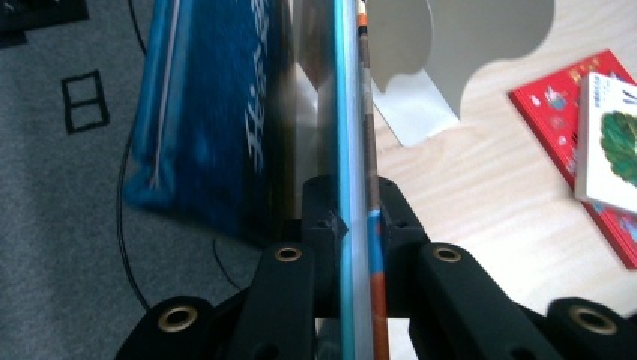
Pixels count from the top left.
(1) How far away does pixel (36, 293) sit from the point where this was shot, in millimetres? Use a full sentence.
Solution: Pixel (36, 293) sits 863 mm from the camera.
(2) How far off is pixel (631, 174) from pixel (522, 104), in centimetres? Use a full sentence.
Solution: The direct distance between pixel (522, 104) and pixel (631, 174) works out to 14.3 cm.
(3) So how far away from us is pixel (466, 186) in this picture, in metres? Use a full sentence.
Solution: Pixel (466, 186) is at a depth of 0.377 m.
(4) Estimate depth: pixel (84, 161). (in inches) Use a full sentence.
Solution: Pixel (84, 161) lies at roughly 38.6 in from the camera.
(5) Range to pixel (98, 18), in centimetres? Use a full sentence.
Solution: Relative to the camera, pixel (98, 18) sits at a depth of 113.8 cm.
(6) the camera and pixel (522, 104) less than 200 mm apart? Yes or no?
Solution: no
